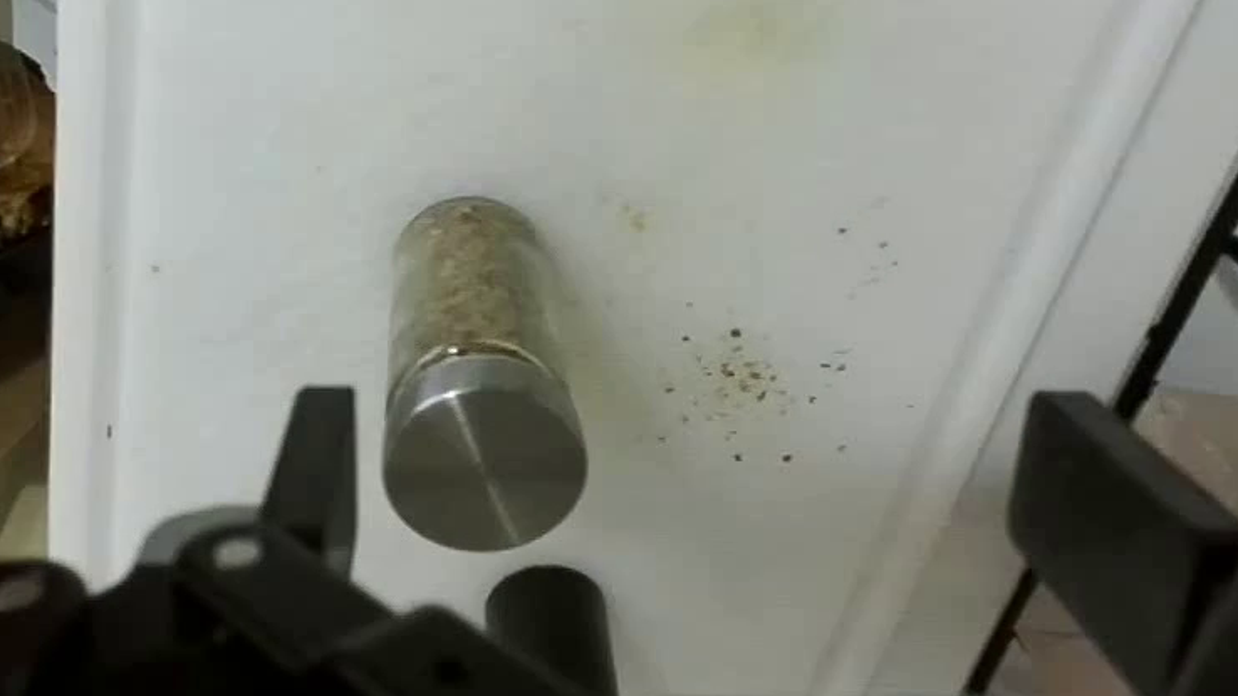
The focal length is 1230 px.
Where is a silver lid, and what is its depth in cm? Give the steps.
Position in the image: (482, 431)
Edges: (383, 452), (584, 452)
Apparent size = 584 − 383 = 201 px
Physical size ≈ 4.3 cm
Distance from the camera = focal length × physical size ÷ apparent size = 1230 × 4.3 ÷ 201 = 26.3 cm
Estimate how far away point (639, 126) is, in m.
0.33
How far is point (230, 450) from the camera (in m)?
0.38
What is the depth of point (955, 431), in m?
0.38
